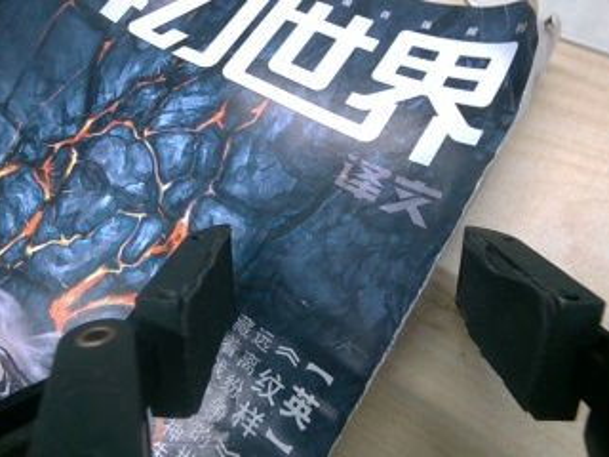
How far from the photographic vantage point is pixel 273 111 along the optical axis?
128mm

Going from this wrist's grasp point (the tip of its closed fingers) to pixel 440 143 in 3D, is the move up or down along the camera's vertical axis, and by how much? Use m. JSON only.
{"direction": "up", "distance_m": 0.029}

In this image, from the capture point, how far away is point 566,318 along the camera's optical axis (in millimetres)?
63

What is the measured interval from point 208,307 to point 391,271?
49 millimetres

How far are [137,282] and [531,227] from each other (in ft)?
0.368

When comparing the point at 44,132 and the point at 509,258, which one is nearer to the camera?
the point at 509,258

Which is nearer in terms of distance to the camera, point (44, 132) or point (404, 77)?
point (404, 77)

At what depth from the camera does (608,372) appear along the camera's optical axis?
0.061 meters

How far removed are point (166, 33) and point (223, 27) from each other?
0.069 feet

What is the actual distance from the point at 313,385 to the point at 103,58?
0.131m

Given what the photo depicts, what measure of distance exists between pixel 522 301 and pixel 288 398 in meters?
0.059

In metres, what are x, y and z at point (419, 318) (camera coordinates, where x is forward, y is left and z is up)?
(0.111, -0.031, -0.024)

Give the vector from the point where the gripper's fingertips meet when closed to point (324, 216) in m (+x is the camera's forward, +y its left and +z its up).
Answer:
(0.002, 0.005, 0.012)

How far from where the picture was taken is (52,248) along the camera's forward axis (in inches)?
4.83

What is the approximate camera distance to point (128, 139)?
132 millimetres

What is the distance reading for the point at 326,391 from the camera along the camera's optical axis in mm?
99

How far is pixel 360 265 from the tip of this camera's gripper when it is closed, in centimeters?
0.7

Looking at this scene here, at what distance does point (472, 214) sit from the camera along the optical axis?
0.392ft

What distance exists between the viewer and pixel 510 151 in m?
0.125

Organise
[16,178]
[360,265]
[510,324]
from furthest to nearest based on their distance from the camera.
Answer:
[16,178] → [360,265] → [510,324]

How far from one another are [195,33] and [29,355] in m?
0.114

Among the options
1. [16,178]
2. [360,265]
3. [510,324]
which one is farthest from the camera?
[16,178]

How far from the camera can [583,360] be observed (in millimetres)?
65

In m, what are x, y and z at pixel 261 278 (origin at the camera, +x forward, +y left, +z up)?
(0.111, 0.011, -0.014)

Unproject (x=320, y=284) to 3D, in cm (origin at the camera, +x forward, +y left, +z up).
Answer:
(10.8, -0.4, -1.5)

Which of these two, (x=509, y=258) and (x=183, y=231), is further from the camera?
(x=183, y=231)

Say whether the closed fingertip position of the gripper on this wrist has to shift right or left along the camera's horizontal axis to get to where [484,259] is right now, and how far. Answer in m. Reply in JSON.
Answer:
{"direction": "right", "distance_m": 0.025}
